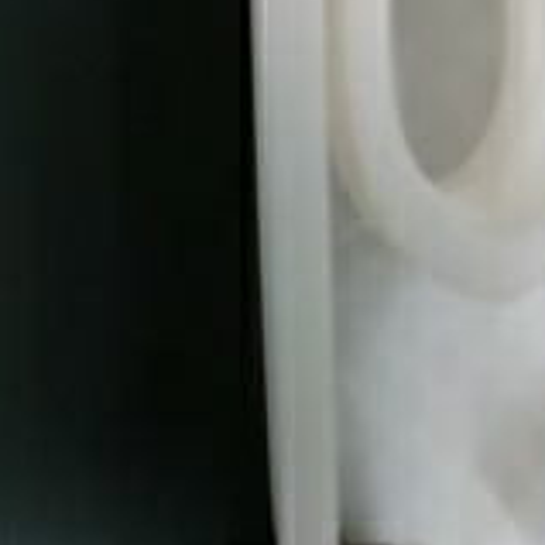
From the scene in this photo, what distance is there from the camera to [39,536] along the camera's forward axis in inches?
3.91

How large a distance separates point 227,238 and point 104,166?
0.022 metres

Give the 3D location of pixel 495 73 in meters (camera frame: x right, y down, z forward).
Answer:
(0.042, -0.021, 0.104)

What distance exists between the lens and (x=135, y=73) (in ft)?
0.280

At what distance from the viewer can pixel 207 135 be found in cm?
8.9

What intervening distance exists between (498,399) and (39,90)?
0.301 feet

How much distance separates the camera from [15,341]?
97 mm

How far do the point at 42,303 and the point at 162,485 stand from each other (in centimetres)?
2.9

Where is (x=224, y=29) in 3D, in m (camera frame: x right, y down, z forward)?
(-0.008, -0.022, 0.087)

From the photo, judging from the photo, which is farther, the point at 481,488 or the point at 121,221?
the point at 481,488

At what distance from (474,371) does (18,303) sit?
88mm

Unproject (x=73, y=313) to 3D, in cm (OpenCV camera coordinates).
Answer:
(-3.4, 0.4, 9.2)

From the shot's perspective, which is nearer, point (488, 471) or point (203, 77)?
point (203, 77)

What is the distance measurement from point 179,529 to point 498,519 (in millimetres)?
65

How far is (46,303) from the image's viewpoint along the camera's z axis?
0.094 meters

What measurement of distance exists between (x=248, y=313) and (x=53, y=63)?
41mm

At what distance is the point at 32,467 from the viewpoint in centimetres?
9.8

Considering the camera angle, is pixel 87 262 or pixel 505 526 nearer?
pixel 87 262

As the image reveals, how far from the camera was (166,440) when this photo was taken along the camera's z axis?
0.100 m

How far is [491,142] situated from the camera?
4.11 inches

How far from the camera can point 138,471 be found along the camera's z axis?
0.326 feet
